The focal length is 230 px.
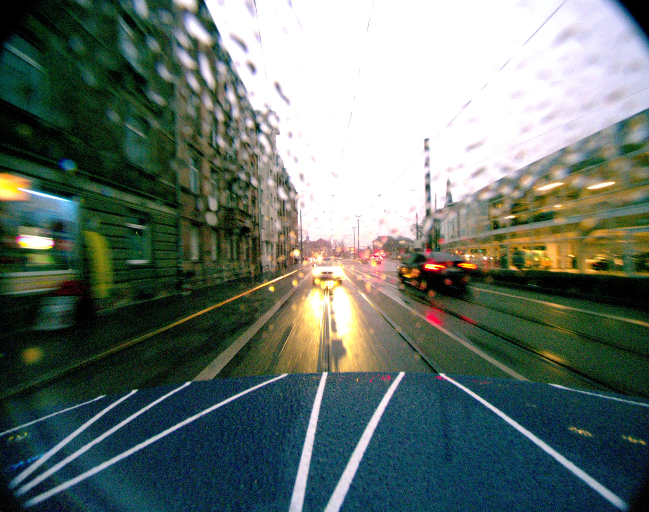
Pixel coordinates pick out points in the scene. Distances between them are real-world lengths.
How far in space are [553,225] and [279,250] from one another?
90.6 ft

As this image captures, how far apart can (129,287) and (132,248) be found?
4.90 ft

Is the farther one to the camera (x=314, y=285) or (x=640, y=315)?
(x=314, y=285)

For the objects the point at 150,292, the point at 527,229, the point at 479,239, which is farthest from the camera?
the point at 479,239

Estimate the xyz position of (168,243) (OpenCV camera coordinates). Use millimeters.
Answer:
(-6698, -647, 9718)

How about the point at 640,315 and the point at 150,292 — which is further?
the point at 150,292

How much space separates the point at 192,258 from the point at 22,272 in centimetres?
663

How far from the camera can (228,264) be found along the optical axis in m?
15.6

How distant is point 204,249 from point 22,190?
821cm

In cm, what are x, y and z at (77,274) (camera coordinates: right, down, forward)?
(-687, 45, 631)

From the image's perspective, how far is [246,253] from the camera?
19.7 meters

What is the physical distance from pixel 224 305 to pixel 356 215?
6660cm

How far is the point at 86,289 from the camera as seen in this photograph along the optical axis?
6.37 m

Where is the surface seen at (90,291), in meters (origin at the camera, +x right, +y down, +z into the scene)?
(-6.76, 0.95, 6.56)

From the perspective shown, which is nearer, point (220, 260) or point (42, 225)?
point (42, 225)

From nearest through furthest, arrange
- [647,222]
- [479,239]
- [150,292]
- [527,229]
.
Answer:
1. [150,292]
2. [647,222]
3. [527,229]
4. [479,239]

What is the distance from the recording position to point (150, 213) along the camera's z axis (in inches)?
346

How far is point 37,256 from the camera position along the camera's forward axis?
19.5 feet

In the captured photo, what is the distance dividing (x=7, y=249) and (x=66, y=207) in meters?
1.75

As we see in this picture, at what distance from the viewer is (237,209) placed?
1493cm

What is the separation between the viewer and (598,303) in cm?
679

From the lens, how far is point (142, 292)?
27.1 feet

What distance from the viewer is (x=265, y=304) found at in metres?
8.56
